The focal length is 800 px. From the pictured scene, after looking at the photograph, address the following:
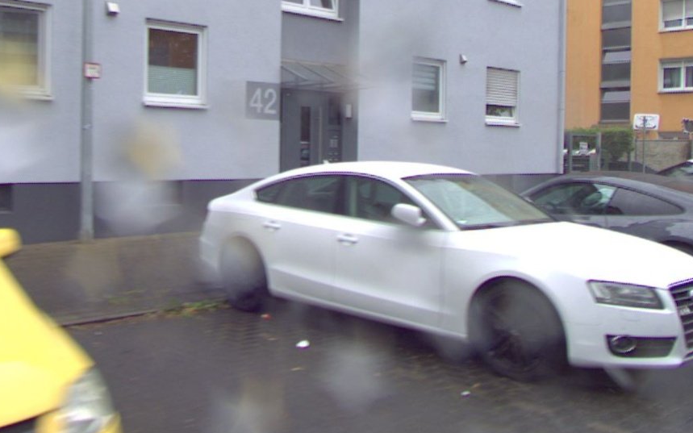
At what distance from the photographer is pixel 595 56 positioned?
41.6 metres

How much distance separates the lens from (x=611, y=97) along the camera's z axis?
41.4 metres

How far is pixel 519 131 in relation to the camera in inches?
772

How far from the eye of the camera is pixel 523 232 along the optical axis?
5944mm

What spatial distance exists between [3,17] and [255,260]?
5363mm

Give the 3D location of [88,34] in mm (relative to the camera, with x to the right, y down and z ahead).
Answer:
(-3460, -2343, 10247)

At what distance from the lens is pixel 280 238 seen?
7.24 metres

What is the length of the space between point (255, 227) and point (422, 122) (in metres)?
9.76

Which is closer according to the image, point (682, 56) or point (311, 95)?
point (311, 95)

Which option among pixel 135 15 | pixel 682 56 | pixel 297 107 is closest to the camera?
pixel 135 15

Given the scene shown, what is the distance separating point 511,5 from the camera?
19.0 m

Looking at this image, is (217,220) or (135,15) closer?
(217,220)

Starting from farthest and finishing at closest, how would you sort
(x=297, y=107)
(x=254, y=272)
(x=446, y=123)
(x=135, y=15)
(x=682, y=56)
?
(x=682, y=56) → (x=446, y=123) → (x=297, y=107) → (x=135, y=15) → (x=254, y=272)

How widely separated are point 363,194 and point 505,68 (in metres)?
12.7

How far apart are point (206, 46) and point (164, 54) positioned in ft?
8.12

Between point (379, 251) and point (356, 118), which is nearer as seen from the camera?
point (379, 251)

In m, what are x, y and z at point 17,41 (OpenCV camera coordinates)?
(-4.40, -2.25, 10.10)

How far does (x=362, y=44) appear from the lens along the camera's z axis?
1518 centimetres

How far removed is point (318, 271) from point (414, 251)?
1018 mm

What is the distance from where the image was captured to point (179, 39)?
14435mm

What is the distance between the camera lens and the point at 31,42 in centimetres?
1028

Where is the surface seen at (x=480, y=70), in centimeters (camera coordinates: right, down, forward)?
(289, -311, 1823)

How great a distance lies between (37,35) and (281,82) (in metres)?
4.57
